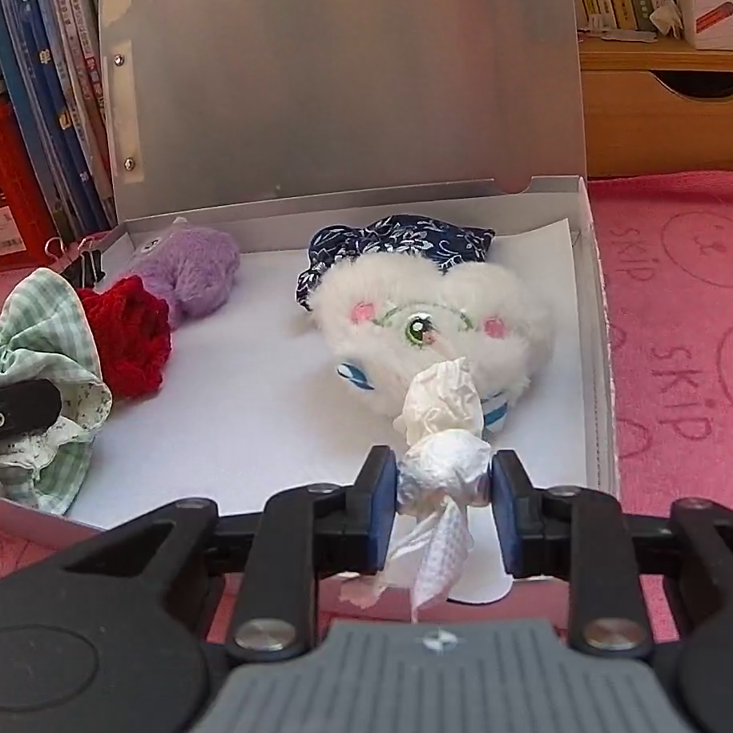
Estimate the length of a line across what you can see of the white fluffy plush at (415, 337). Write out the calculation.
True size ≈ 8.6 cm
Edge pixels: (319, 326), (550, 353)
Size in the image = √((550 − 319)² + (353 − 326)²) = 233 px
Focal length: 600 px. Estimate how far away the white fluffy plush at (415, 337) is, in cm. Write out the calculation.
Distance = focal length × true size ÷ size in the image = 600 × 8.6 ÷ 233 = 22.1 cm
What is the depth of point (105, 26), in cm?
32.9
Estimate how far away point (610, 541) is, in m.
0.079
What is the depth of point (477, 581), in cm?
13.2
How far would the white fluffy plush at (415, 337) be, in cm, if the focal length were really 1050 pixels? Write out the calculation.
Distance = focal length × true size ÷ size in the image = 1050 × 8.6 ÷ 233 = 38.8 cm
